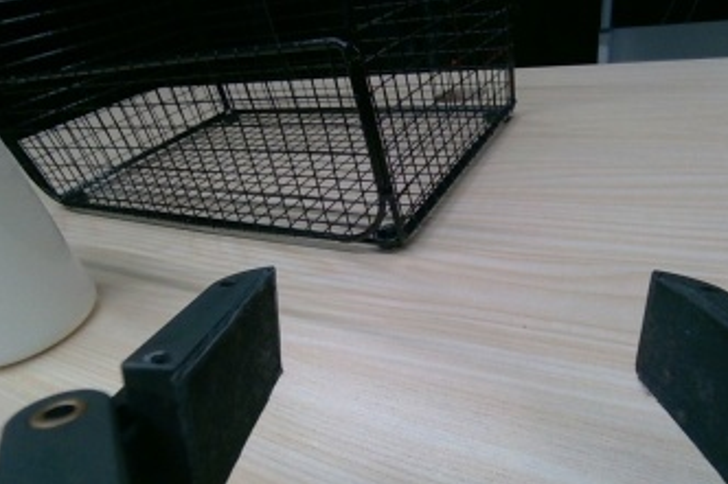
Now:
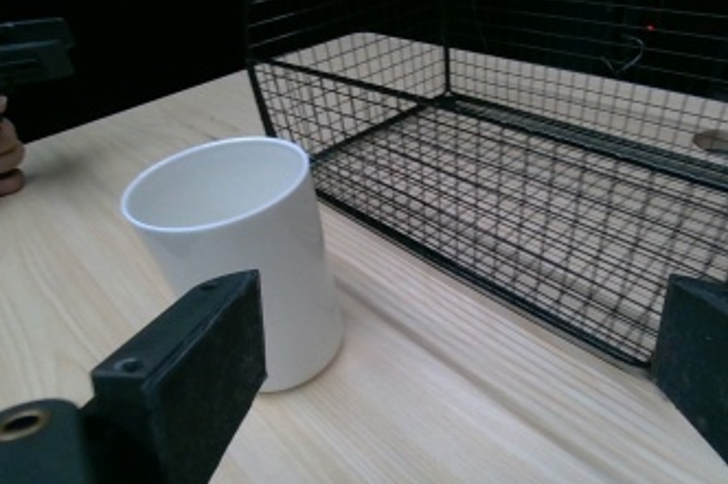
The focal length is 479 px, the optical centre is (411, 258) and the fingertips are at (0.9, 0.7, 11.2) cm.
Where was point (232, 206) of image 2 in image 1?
out of view
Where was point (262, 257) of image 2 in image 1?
out of view
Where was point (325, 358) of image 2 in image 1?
[74, 322]
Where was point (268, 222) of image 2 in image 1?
out of view
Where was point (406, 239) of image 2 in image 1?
[169, 215]
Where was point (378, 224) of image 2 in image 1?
[143, 212]
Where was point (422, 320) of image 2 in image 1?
[182, 270]
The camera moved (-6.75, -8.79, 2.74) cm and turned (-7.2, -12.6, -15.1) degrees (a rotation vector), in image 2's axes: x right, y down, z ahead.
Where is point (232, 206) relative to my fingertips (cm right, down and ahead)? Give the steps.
Match in image 1: out of view, so can't triangulate
Depth by eye ≈ 23.1 cm
Right of the camera = (x - centre x) × depth / focal length = (232 - 411) × 23.1 / 479 = -8.6 cm
Down from the camera = (y - centre y) × depth / focal length = (206 - 258) × 23.1 / 479 = -2.5 cm
Offset = (right, down, depth) - fingertips = (-8.6, -2.5, 23.1) - (0.9, 0.7, 11.2) = (-9.5, -3.2, 11.9) cm
Would closing now pinch that exact spot? no
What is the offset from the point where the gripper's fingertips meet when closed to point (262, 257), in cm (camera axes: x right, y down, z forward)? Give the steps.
Match in image 1: out of view, so can't triangulate
Depth by eye ≈ 17.6 cm
Right of the camera = (x - centre x) × depth / focal length = (262 - 411) × 17.6 / 479 = -5.5 cm
Down from the camera = (y - centre y) × depth / focal length = (257 - 258) × 17.6 / 479 = 0.0 cm
Offset = (right, down, depth) - fingertips = (-5.5, 0.0, 17.6) - (0.9, 0.7, 11.2) = (-6.4, -0.7, 6.4) cm
Would closing now pinch that exact spot? no
